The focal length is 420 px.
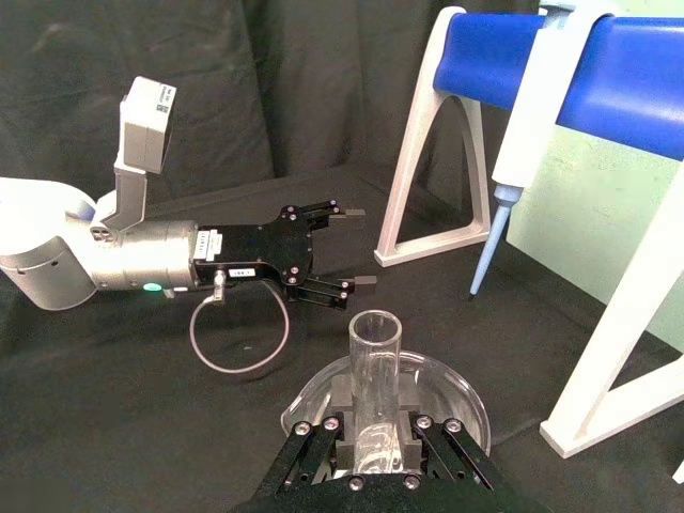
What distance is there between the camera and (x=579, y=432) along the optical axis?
0.30 meters

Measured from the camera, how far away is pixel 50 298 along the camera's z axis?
0.34m

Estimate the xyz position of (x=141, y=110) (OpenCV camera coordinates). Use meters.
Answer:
(-0.112, -0.083, 0.235)

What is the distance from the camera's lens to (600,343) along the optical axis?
27.3cm

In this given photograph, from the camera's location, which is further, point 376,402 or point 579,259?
point 579,259

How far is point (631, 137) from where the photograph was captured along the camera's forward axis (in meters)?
0.25

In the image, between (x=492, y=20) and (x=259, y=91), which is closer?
(x=492, y=20)

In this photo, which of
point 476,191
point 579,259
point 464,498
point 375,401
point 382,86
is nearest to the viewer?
point 464,498

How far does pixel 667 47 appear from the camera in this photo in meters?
0.23

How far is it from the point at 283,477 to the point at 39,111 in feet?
2.33

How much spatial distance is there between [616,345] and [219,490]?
0.28m

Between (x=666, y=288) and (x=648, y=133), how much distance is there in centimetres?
9.1

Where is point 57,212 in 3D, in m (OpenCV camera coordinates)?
(-0.218, -0.035, 0.320)

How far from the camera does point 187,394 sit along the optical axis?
1.215 ft

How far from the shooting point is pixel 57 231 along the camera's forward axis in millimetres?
311

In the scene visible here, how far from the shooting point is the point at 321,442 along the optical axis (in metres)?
0.13

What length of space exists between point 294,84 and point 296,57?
0.04 metres

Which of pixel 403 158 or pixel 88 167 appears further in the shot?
pixel 88 167

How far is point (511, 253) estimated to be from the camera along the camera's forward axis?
540mm

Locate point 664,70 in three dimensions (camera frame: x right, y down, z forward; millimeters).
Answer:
(183, -106, 237)

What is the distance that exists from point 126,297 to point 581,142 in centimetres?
78.4

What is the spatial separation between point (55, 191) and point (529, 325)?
0.45 metres

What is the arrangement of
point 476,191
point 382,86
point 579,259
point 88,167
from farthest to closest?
point 579,259, point 382,86, point 88,167, point 476,191
